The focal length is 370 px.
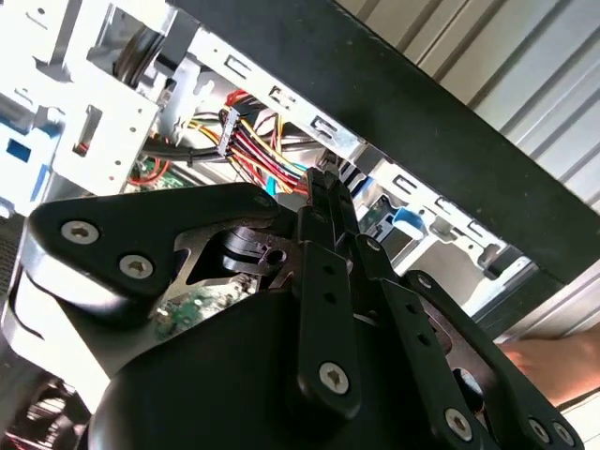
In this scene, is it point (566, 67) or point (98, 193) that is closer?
point (98, 193)

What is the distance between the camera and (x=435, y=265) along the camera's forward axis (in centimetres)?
28.8

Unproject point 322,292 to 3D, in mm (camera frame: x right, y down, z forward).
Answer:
(5, 16, 85)

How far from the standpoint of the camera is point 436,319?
0.113 m

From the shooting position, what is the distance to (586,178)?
0.344m

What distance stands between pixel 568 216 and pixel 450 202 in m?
0.055

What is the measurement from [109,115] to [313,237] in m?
0.122

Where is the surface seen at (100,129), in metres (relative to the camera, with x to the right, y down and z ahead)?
(-0.094, -0.044, 0.174)

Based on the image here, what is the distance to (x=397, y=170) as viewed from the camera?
0.171 meters

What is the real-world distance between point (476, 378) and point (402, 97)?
0.349ft

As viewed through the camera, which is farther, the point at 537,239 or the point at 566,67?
the point at 566,67

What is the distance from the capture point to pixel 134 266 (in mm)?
73

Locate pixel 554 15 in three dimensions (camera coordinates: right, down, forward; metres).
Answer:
(0.197, -0.160, 0.283)

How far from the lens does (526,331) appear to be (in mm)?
434

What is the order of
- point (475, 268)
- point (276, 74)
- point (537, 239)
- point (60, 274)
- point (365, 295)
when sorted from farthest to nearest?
1. point (475, 268)
2. point (537, 239)
3. point (276, 74)
4. point (365, 295)
5. point (60, 274)

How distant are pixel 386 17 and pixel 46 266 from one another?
0.302 meters

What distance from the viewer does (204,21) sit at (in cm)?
14.3

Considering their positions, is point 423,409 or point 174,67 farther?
point 174,67

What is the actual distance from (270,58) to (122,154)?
8.8 centimetres

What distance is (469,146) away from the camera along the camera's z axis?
159 millimetres

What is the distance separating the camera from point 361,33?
0.140 metres

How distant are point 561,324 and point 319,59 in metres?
0.447

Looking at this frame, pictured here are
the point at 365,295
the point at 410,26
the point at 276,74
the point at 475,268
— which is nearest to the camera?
the point at 365,295
